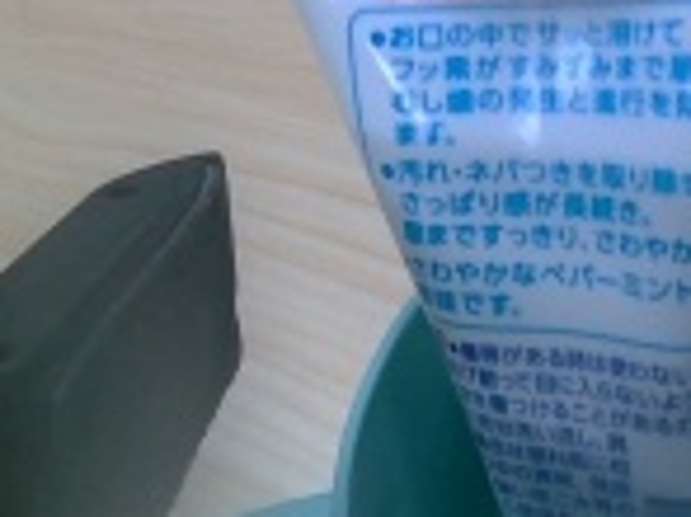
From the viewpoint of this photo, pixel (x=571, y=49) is 8.0 cm away.
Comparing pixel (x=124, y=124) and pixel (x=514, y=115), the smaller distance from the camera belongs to pixel (x=514, y=115).
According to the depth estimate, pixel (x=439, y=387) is 13.5 cm from the camera.
